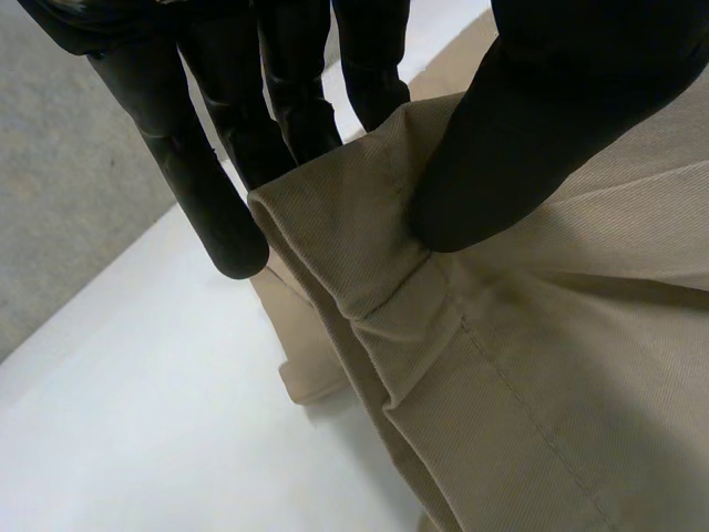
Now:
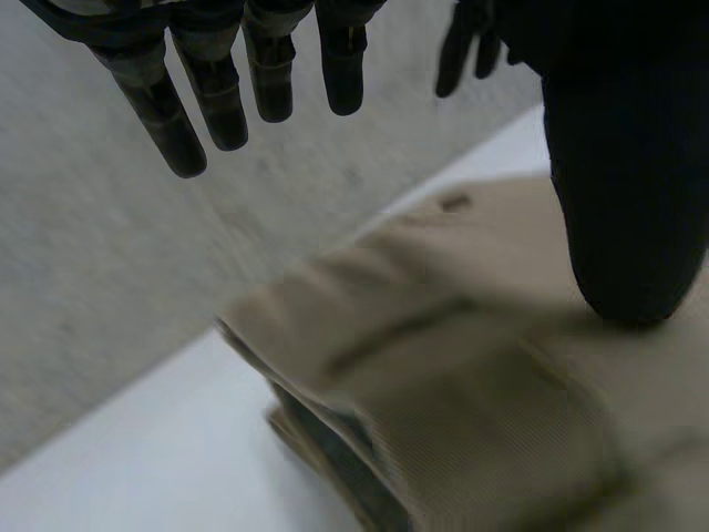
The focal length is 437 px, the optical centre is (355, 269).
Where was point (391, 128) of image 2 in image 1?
out of view
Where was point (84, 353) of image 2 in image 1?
[130, 183]
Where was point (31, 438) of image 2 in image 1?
[107, 251]
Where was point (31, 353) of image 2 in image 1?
[90, 185]
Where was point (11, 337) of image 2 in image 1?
[71, 173]
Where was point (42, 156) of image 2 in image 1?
out of view
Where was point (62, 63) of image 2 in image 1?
out of view
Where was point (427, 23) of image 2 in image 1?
out of view
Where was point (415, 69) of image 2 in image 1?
out of view
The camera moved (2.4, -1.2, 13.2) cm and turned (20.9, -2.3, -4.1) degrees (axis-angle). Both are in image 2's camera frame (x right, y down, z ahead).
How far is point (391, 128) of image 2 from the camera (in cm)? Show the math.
Same point in image 1: out of view, so can't triangulate
Depth ~ 67.9 cm
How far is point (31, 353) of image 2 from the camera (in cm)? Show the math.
Same point in image 1: (90, 185)
Lens distortion: small
Without the rotation = (90, 185) rotated by (-20.9, 2.3, 4.1) degrees = (117, 328)
Disparity in x = 117 - 31 = 86 px
Pixels from centre = 117 - 355 = -238 px
Depth = (focal length * move right - pixels from centre * move ahead) / disparity = (437 * 2.4 - (-238) * 13.2) / 86 = (1048.8 - (-3141.6)) / 86 = 4190.4 / 86 = 48.7 cm
